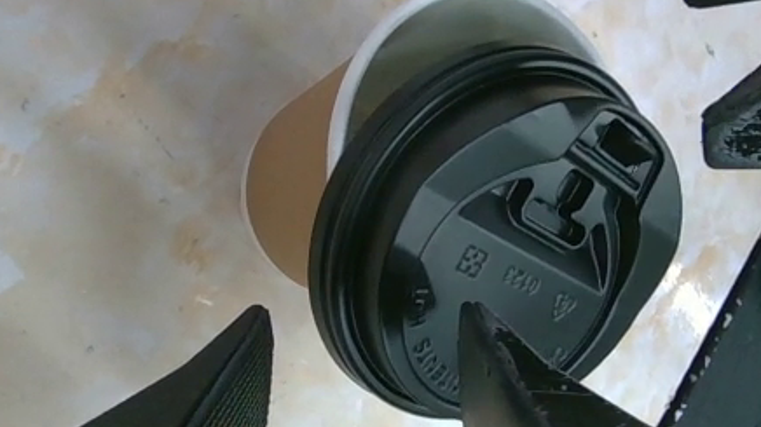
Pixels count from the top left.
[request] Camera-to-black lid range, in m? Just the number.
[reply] 0.15
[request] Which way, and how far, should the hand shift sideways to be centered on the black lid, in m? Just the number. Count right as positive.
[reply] +0.03
